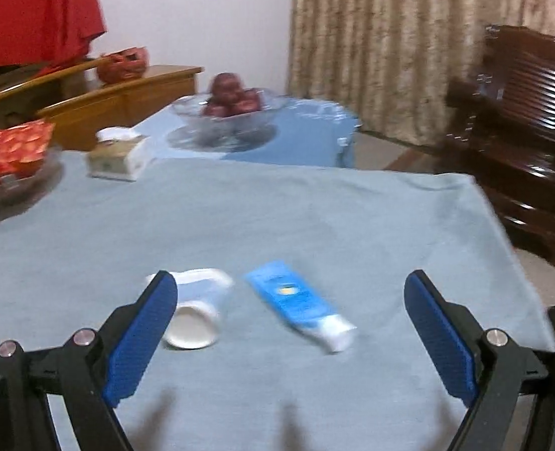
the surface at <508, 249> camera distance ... 0.316 m
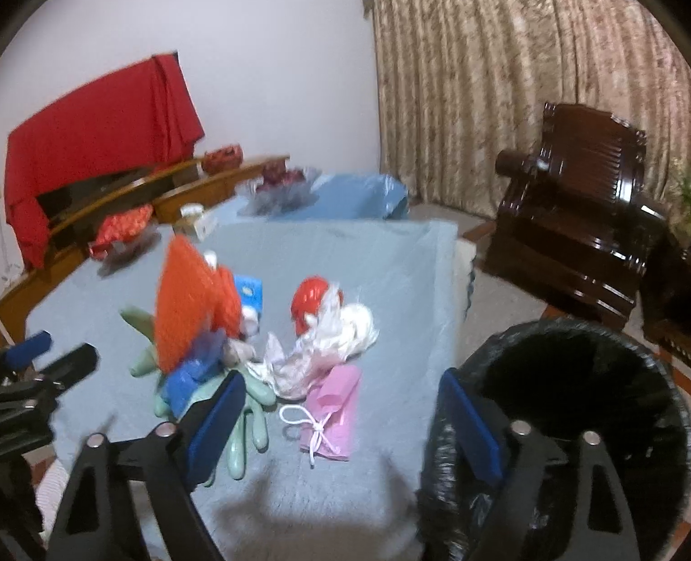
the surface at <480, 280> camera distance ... 1.255 m
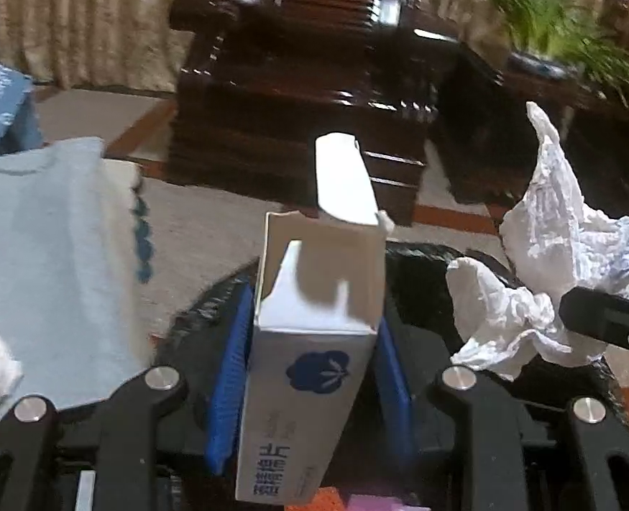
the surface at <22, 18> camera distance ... 1.776 m
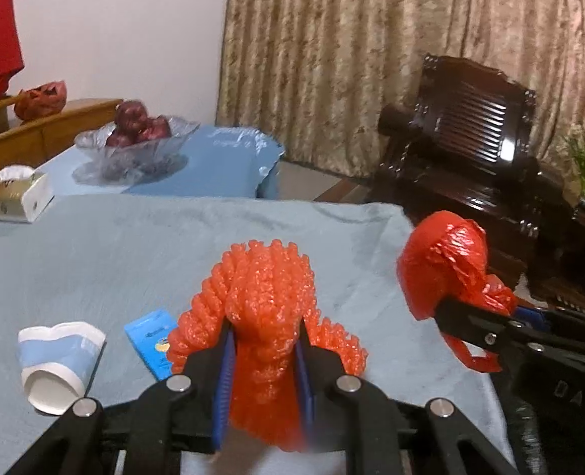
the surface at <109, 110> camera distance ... 1.151 m
